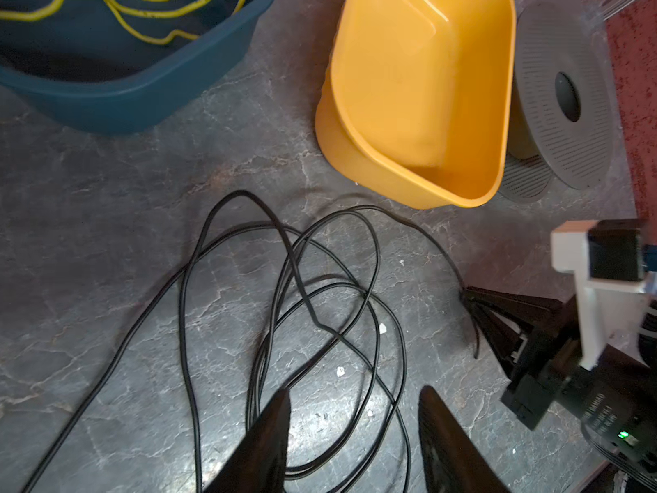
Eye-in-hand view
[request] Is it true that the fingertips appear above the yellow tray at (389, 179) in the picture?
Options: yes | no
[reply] no
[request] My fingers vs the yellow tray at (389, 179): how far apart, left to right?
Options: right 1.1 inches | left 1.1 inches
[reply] right 1.1 inches
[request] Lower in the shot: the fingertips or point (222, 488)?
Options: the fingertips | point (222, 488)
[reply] point (222, 488)
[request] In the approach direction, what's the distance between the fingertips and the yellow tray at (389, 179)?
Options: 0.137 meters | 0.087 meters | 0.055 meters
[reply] 0.137 meters
